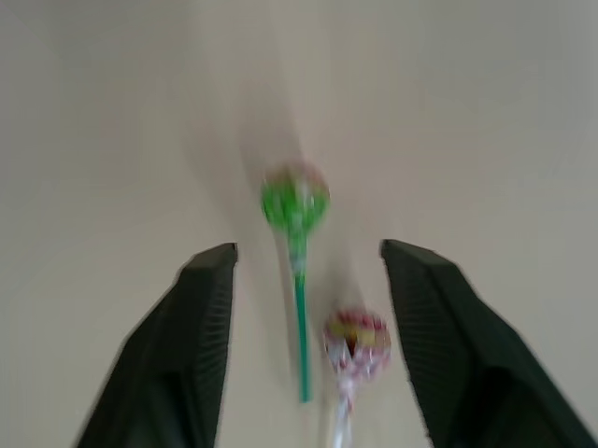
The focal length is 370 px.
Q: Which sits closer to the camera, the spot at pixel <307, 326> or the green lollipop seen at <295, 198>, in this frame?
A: green lollipop seen at <295, 198>
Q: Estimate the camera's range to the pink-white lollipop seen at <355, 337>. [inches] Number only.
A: 5.8
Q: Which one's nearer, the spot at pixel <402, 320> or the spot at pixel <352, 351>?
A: spot at pixel <402, 320>
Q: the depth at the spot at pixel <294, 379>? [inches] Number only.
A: 6.3
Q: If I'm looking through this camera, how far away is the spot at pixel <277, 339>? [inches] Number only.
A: 6.2
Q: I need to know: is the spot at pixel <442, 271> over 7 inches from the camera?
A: No
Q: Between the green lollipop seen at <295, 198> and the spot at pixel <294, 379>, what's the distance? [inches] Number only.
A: 3.2
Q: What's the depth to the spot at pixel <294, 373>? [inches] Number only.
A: 6.3
